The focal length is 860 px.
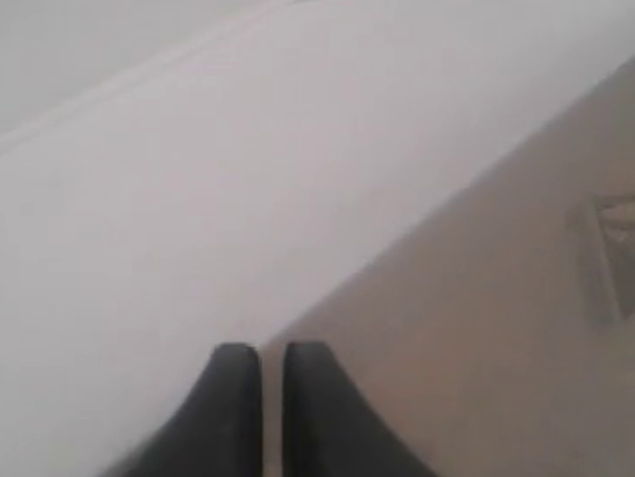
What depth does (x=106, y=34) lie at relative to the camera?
36.8cm

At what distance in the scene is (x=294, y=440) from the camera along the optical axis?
3.69 inches

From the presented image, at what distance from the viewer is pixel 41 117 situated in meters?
0.349

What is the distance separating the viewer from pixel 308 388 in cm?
9.9

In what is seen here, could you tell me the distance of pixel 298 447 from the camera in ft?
0.298

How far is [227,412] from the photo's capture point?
93 millimetres

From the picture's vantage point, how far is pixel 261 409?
0.102 meters
